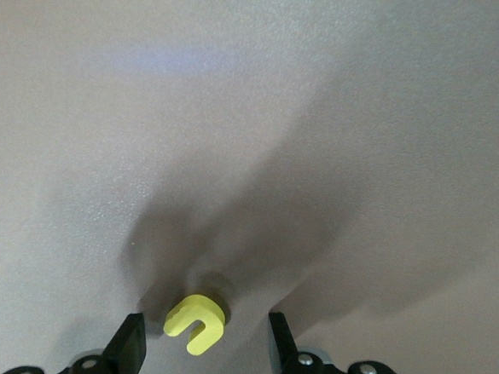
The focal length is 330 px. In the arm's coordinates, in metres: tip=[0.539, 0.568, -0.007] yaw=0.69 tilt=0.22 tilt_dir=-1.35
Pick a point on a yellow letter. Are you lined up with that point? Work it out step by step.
Yellow letter: at (194, 322)
Going straight down, the gripper lands at: (206, 325)
Error right in the image ≈ -0.004 m
Error up in the image ≈ 0.006 m
Image right, in the arm's axes = (cos(yaw), sin(yaw)) = (cos(0.69), sin(0.69)) = (0.771, 0.637)
Image up, in the arm's axes = (-sin(yaw), cos(yaw)) = (-0.637, 0.771)
Move = error right × image right + error up × image up = -0.004 × (0.771, 0.637) + 0.006 × (-0.637, 0.771) = (-0.007, 0.002) m
Target = tip + move = (0.539, 0.568) + (-0.007, 0.002) = (0.532, 0.570) m
Length of the move = √((-0.007)² + 0.002²) = 0.007 m
Lined up (within 0.02 m)? 0.007 < 0.02, so yes
